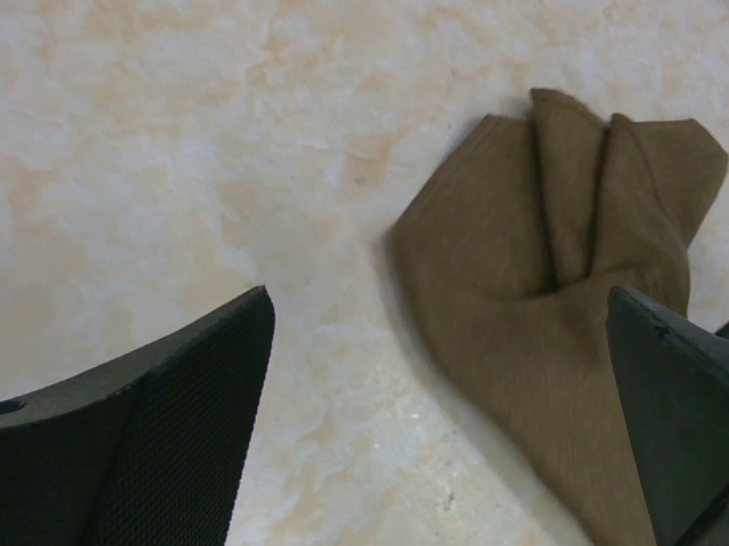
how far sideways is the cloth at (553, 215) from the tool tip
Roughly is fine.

Approximately 8 cm to the right.

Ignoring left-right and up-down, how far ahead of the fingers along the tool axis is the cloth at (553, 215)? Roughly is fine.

20 cm in the pointing direction.

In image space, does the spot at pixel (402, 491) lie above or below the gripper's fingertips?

In the camera image, the spot at pixel (402, 491) is below the gripper's fingertips.

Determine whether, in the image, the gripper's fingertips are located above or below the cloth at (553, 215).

In the image, the gripper's fingertips are below the cloth at (553, 215).

